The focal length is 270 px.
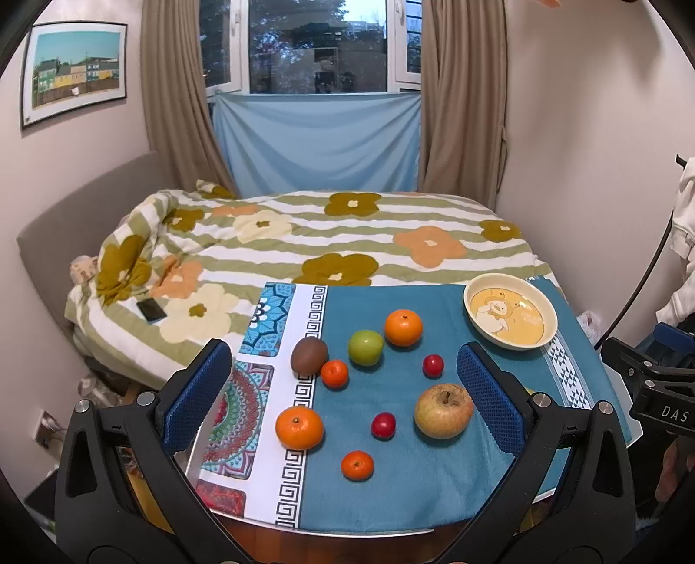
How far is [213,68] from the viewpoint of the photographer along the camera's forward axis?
117.2 centimetres

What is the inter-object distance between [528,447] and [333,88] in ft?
5.63

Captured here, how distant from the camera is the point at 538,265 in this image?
0.82 m

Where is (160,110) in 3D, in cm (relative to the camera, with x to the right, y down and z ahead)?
(-115.5, -96.5, 114.7)

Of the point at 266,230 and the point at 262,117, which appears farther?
the point at 262,117

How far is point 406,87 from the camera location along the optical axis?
1.33 meters

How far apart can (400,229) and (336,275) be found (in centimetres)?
38.7

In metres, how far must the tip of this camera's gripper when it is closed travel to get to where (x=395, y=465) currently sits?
0.24

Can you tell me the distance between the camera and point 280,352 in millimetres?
392

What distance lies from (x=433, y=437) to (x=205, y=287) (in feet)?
2.66

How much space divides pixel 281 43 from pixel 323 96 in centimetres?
47.0

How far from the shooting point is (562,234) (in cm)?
90.4

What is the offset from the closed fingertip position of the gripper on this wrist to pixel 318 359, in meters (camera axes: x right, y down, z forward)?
(-0.038, 0.096, 0.223)

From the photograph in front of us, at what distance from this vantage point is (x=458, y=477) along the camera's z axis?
22.1 centimetres

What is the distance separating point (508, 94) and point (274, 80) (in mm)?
1399

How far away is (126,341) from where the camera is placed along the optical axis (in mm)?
572

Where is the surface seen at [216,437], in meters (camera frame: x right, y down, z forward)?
(-0.167, 0.221, 0.261)

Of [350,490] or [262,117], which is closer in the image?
[350,490]

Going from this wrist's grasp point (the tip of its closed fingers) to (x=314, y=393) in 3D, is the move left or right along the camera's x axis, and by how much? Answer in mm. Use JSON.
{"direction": "left", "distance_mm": 43}

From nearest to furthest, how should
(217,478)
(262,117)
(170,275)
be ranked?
(217,478) → (170,275) → (262,117)

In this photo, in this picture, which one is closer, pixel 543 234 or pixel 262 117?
pixel 543 234

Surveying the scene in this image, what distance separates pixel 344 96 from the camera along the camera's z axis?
136.2 cm

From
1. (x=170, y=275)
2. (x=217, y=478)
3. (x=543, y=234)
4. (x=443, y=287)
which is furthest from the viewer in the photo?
(x=543, y=234)

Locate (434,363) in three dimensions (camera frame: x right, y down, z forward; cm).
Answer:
(12.4, 13.7, 34.4)

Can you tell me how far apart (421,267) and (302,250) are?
43.2 cm

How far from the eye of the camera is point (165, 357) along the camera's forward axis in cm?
56.5

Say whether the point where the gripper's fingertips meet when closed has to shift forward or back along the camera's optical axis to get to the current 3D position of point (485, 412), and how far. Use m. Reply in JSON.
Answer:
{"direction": "back", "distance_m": 0.049}
